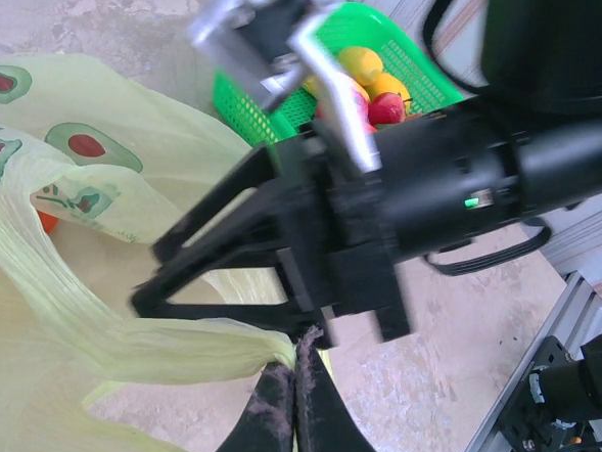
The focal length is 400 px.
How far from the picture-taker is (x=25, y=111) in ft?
1.01

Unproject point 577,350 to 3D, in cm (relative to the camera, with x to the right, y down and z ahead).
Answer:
(40.6, 18.2, 59.3)

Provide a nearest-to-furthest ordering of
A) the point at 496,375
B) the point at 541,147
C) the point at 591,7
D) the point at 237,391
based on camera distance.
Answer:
1. the point at 591,7
2. the point at 541,147
3. the point at 237,391
4. the point at 496,375

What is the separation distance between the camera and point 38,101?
314mm

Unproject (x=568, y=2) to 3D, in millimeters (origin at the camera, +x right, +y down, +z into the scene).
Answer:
(74, -62, 111)

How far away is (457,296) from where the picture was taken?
20.57 inches

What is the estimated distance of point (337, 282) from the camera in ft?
0.45

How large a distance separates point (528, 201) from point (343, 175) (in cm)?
7.8

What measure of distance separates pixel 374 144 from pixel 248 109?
11.72 inches

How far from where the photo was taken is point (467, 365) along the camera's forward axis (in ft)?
1.54

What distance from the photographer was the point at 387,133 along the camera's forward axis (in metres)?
0.16

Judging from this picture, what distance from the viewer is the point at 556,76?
4.96 inches

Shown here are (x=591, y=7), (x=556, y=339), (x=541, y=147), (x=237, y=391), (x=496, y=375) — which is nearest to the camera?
(x=591, y=7)

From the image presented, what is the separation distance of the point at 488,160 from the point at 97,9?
51.4cm

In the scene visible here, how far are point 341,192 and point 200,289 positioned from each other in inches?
9.58

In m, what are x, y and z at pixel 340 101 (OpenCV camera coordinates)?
(0.013, -0.042, 0.135)

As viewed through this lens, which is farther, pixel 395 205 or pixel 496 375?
pixel 496 375

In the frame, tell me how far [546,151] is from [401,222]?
0.192 ft

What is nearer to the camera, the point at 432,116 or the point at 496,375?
the point at 432,116

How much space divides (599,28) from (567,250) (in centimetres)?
72.7

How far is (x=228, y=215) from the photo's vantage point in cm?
14.6

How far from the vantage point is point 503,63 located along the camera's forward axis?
137 millimetres

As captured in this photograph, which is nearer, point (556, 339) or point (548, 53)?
point (548, 53)
